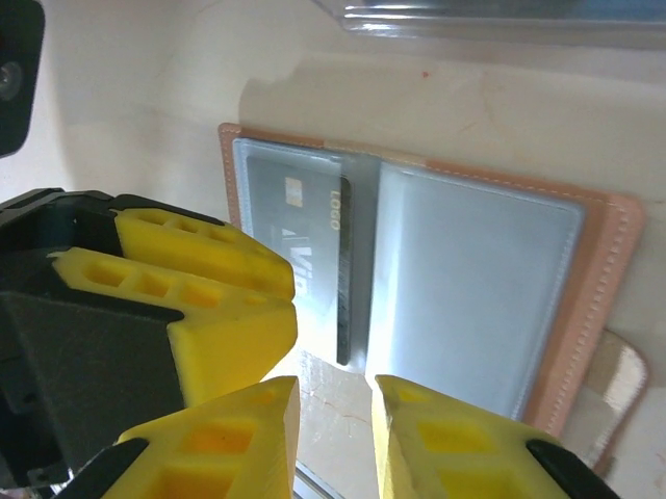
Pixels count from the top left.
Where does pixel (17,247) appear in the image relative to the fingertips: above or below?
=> above
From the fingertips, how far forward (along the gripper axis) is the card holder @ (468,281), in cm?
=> 4.5 cm
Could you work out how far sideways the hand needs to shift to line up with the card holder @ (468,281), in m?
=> right: 0.043 m
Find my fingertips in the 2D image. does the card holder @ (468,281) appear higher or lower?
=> higher
